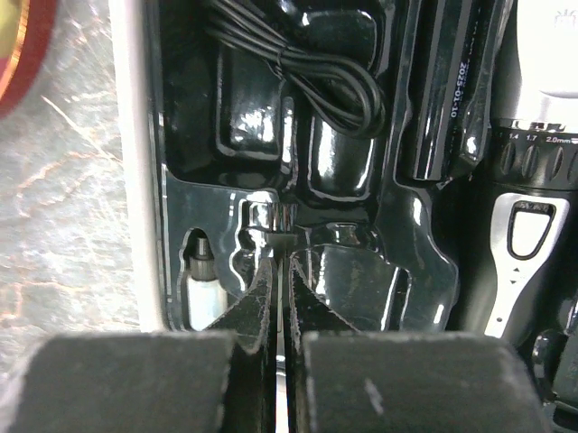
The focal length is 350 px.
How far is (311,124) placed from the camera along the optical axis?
0.573 ft

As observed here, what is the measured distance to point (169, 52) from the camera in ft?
0.510

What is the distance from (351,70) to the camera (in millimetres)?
136

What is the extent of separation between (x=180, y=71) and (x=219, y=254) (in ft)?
0.292

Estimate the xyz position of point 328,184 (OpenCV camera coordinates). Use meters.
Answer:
(0.021, -0.017, 0.182)

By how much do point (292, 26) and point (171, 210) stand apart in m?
0.106

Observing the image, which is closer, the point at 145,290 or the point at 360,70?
the point at 360,70

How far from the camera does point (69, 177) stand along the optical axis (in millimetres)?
257

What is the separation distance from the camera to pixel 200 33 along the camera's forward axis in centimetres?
17.0

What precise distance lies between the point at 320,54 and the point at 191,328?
0.153 m

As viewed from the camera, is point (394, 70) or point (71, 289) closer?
point (394, 70)

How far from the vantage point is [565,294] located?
137mm

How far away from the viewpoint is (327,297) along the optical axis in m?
0.169

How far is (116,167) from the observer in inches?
9.53

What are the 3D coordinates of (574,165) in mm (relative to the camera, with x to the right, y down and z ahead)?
(101, -18, 123)

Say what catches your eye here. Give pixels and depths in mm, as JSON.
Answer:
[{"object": "black tray", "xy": [347, 271], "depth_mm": 164}]

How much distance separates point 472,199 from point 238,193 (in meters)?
0.100

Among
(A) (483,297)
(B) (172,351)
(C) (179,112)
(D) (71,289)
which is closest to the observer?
(B) (172,351)
